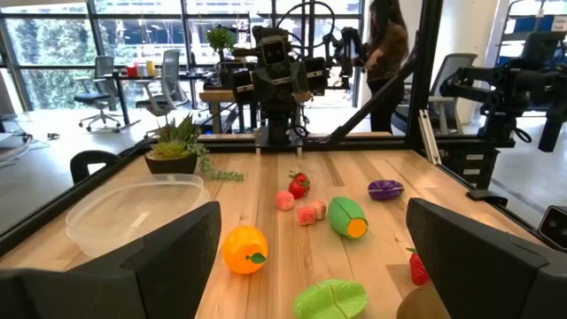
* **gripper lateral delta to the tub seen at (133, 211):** Left by 26 cm
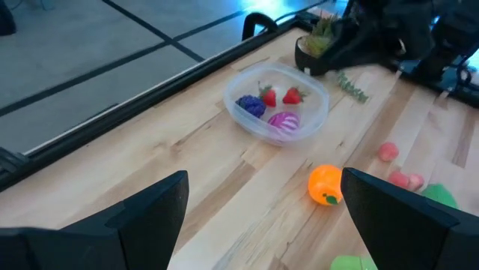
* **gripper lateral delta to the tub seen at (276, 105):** Right by 6 cm
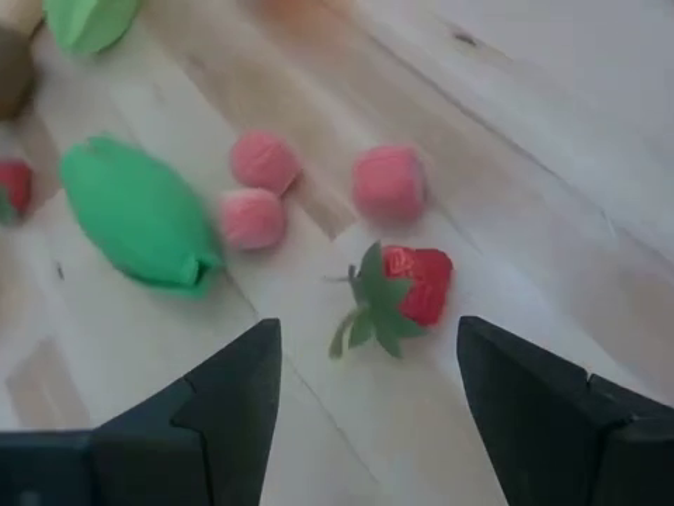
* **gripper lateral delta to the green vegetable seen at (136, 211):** Left by 9 cm
